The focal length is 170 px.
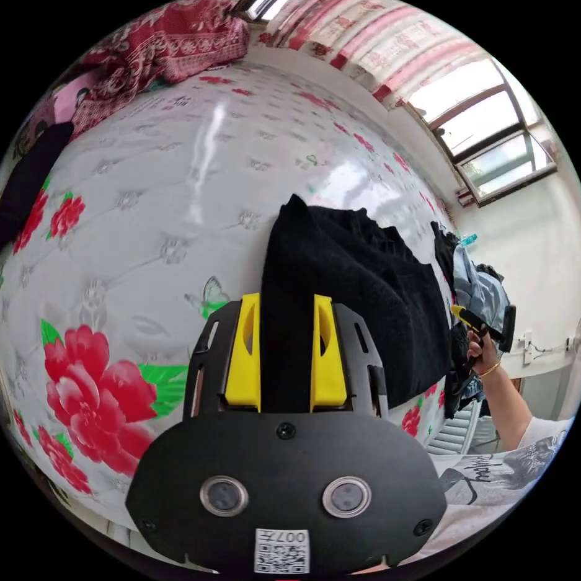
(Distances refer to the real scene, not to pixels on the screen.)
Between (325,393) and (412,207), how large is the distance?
84.0 cm

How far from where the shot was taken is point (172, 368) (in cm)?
13.7

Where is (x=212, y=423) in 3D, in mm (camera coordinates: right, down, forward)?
(-26, 45, 45)

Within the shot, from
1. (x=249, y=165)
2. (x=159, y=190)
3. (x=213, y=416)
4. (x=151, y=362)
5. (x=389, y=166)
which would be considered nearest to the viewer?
(x=213, y=416)

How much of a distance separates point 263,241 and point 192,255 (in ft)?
0.296

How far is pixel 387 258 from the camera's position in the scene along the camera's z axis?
337mm

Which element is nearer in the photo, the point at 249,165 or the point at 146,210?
the point at 146,210

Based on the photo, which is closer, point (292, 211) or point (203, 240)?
point (203, 240)

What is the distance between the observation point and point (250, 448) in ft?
0.127

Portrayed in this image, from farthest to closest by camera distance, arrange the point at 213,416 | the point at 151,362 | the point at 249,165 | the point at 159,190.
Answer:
the point at 249,165 → the point at 159,190 → the point at 151,362 → the point at 213,416

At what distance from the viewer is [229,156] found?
0.231 meters

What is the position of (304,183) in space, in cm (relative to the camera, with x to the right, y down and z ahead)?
(2.6, -20.3, 29.3)

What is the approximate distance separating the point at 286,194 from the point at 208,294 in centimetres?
20.3

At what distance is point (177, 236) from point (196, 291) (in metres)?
0.070

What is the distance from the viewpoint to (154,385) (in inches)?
4.80

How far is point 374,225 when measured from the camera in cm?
33.5

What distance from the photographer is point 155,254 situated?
15.4cm

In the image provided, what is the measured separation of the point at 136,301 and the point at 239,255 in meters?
0.127

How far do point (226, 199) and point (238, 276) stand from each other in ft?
0.372

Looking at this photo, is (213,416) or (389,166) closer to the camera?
(213,416)

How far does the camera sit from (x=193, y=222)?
7.17 inches

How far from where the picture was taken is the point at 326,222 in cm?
27.1

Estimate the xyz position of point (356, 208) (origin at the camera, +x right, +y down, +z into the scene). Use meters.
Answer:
(0.147, -0.184, 0.351)
